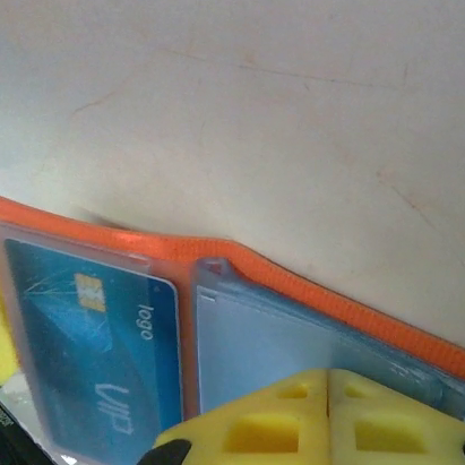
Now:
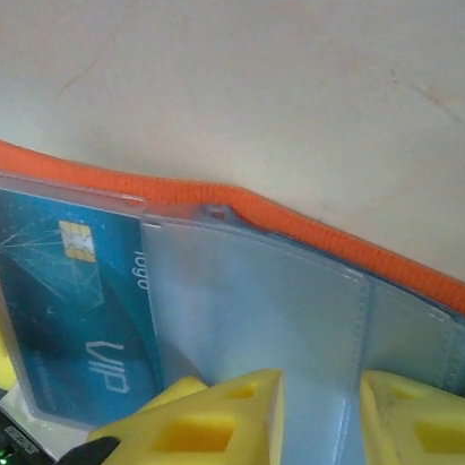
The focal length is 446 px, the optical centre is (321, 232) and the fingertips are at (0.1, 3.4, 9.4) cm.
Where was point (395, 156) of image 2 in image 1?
[374, 240]
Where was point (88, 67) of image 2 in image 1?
[103, 98]
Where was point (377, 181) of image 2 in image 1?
[357, 256]
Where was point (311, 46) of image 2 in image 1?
[311, 135]
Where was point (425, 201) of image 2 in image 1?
[397, 280]
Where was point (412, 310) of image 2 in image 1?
[377, 362]
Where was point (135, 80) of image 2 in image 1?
[147, 121]
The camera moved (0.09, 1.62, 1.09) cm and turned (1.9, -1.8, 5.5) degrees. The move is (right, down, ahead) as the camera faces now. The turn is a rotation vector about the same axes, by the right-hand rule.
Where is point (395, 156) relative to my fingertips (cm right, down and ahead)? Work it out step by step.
Same point in image 1: (374, 240)
Lens distortion: small
With the camera's turn undone = (374, 240) rotated by (-1.9, 1.8, -5.5) degrees = (390, 249)
Shift in y = 249 − 156 = 93 px
Pixels from centre = 249 − 232 = 17 px
Depth = (focal length × move down − pixels from centre × move ahead) ÷ shift = (446 × 1.62 − 17 × 1.09) ÷ 93 = (722.52 − 18.53) ÷ 93 = 703.99 ÷ 93 = 7.6 cm
Right of the camera = (x − centre x) × depth ÷ focal length = (395 − 321) × 7.6 ÷ 446 = 1.3 cm
Down from the camera = (y − centre y) × depth ÷ focal length = (156 − 232) × 7.6 ÷ 446 = -1.3 cm
From the fingertips = (right, down, depth) − fingertips = (1.3, -1.3, 7.6) − (0.1, 3.4, 9.4) = (1.2, -4.7, -1.8) cm
Between the fingers? no
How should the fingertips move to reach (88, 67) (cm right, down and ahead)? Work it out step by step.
Same point in image 1: (103, 98)
Lens distortion: small
With the camera's turn undone = (103, 98) rotated by (-1.9, 1.8, -5.5) degrees = (111, 136)
Shift in y = 136 − 67 = 69 px
Pixels from centre = 136 − 232 = -96 px
Depth = (focal length × move down − pixels from centre × move ahead) ÷ shift = (446 × 1.62 − (-96) × 1.09) ÷ 69 = (722.52 − (-104.64)) ÷ 69 = 827.16 ÷ 69 = 12.0 cm
Right of the camera = (x − centre x) × depth ÷ focal length = (88 − 321) × 12.0 ÷ 446 = -6.3 cm
Down from the camera = (y − centre y) × depth ÷ focal length = (67 − 232) × 12.0 ÷ 446 = -4.4 cm
From the fingertips = (right, down, depth) − fingertips = (-6.3, -4.4, 12.0) − (0.1, 3.4, 9.4) = (-6.4, -7.8, 2.6) cm
Between the fingers? no
